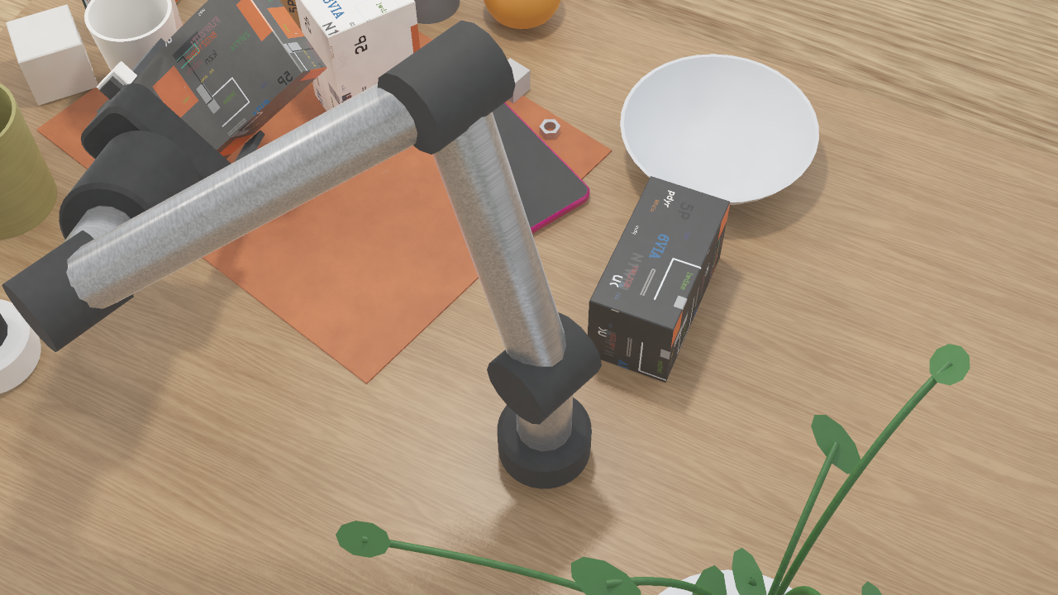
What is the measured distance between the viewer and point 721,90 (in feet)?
3.76

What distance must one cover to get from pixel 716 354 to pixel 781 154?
20.7 cm

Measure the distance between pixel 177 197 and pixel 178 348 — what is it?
286 mm

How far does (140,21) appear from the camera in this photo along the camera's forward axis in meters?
1.12

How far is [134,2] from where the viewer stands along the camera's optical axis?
1101 mm

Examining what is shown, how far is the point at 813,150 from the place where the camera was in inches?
42.26

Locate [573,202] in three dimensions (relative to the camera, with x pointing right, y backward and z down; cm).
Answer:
(3.7, -108.4, -7.9)

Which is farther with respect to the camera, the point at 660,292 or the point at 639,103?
the point at 639,103

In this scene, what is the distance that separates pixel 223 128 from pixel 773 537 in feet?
1.71

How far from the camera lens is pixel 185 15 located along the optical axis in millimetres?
1229

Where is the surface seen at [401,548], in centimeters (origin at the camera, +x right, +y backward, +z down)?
(-6.6, -66.6, 12.9)

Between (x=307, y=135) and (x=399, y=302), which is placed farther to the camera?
(x=399, y=302)

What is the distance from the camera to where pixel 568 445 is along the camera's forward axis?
3.034 feet

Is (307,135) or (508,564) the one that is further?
(307,135)

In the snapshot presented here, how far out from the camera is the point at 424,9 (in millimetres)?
1204

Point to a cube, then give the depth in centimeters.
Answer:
(51,54), 112.5 centimeters

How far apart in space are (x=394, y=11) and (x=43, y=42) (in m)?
0.33

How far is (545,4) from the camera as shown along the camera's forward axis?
1.17 metres
